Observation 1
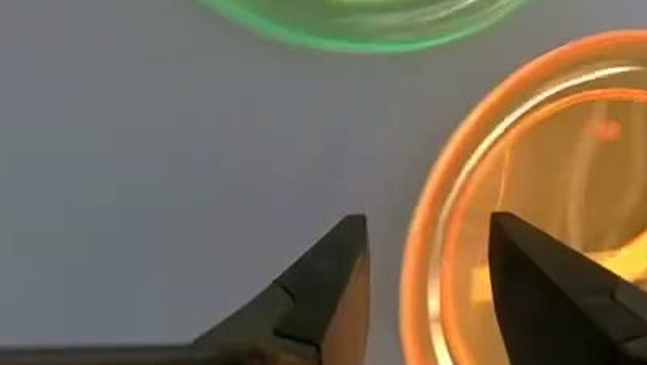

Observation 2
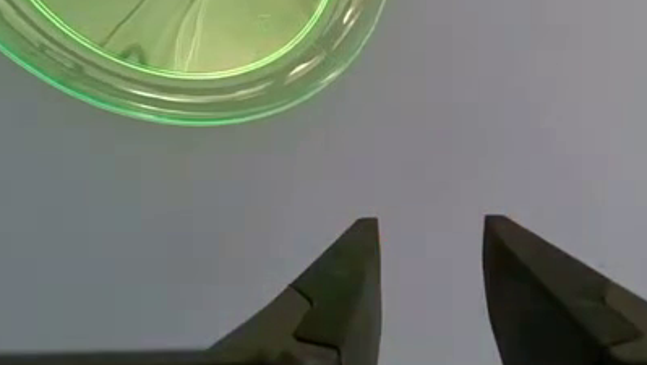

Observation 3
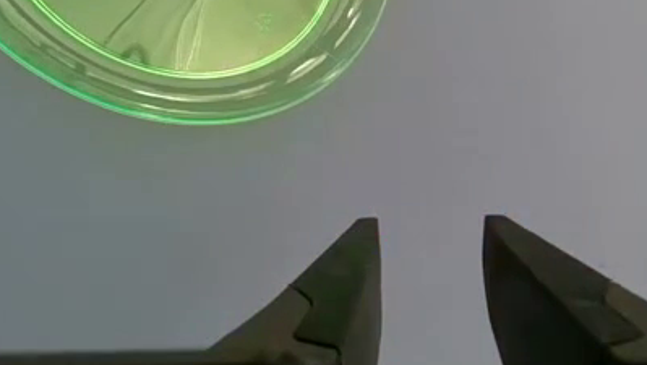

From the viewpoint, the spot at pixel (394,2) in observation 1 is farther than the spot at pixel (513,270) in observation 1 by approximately 6.4 cm.
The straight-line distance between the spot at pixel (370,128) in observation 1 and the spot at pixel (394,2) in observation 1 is 3.8 cm.
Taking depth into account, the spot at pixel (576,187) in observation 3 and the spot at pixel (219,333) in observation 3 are 19.4 cm apart.
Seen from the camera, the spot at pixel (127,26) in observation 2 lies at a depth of 17.7 cm.
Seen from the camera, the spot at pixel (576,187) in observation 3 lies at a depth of 26.9 cm.
